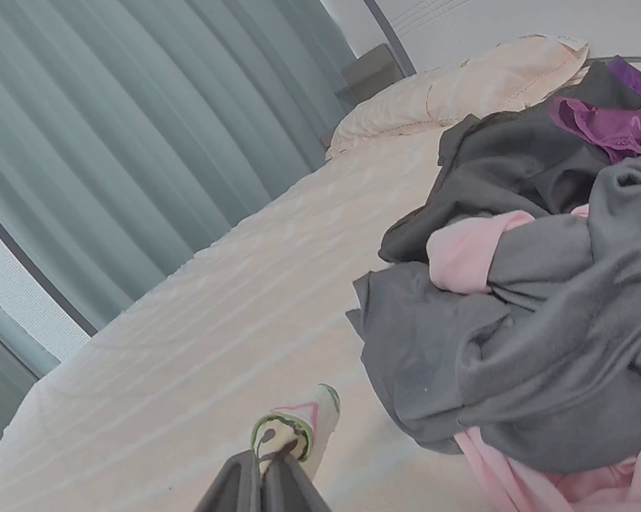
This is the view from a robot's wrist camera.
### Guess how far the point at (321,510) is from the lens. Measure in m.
Roughly 0.055 m

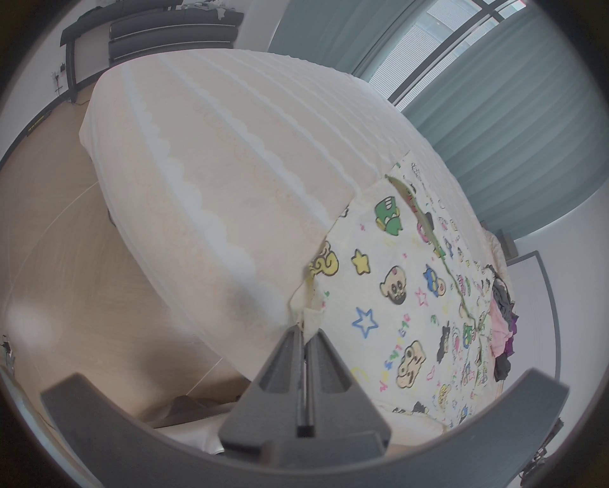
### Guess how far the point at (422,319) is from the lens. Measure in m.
Roughly 0.153 m

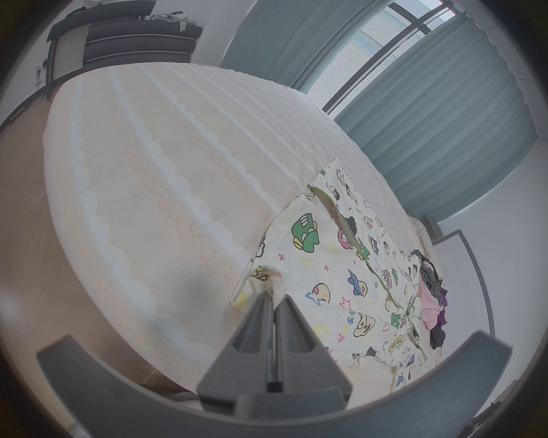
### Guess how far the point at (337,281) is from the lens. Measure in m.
Roughly 0.168 m

